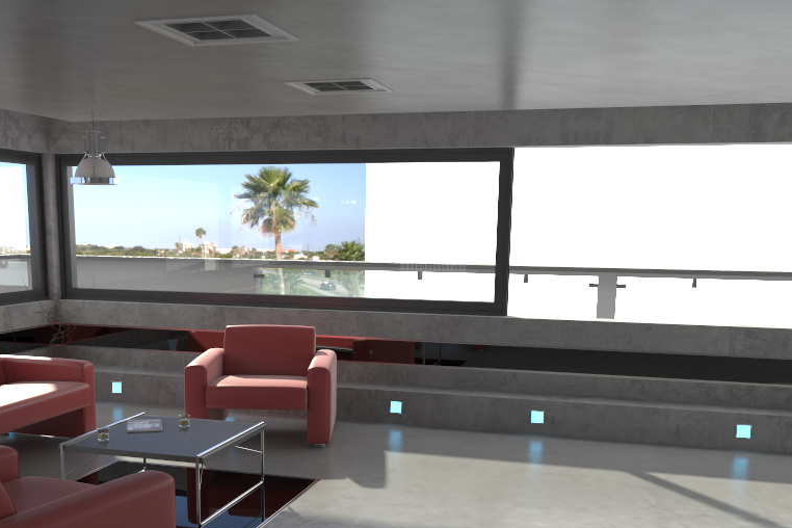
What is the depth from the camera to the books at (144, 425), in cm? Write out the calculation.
Edge pixels: (126, 426), (162, 425)
Actual size across the line of sight ≈ 24.0 cm
Size in the image = √((162 - 126)² + (426 - 425)²) = 36 px
Focal length ≈ 920 px
Distance = focal length · actual size / size in the image = 920 · 24.0 / 36 = 613.3 cm
